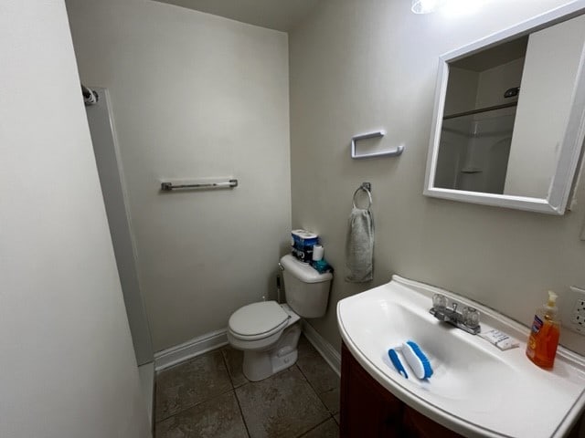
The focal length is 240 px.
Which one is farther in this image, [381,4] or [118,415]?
[381,4]

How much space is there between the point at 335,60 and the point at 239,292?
1.73 m

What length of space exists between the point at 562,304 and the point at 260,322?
137 cm

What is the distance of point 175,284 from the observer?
1694 mm

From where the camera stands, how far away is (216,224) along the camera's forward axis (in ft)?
5.71

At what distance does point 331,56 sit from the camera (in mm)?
1377

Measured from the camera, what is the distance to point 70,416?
1.61ft

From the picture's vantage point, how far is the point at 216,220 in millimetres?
1733

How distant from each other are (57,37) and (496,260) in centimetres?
143

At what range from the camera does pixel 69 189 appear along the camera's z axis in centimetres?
58

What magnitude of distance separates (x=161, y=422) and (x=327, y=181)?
172cm

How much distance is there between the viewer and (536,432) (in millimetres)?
519

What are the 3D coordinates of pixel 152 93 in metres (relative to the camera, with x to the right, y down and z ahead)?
(-0.82, -0.74, 1.41)

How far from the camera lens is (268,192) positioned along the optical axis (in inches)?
74.0

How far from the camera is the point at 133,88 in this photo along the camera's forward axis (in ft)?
4.49

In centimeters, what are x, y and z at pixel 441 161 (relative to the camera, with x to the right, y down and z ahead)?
(57, -22, 93)

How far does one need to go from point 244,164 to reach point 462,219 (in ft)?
4.46

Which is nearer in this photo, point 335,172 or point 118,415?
point 118,415

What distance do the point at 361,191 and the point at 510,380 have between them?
2.98 ft

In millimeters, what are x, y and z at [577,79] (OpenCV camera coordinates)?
(726, -355, 614)

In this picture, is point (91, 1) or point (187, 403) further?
point (187, 403)

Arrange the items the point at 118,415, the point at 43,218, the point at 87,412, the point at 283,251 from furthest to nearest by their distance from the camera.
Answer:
the point at 283,251 → the point at 118,415 → the point at 87,412 → the point at 43,218

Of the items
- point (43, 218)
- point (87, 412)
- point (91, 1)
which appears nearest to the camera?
point (43, 218)
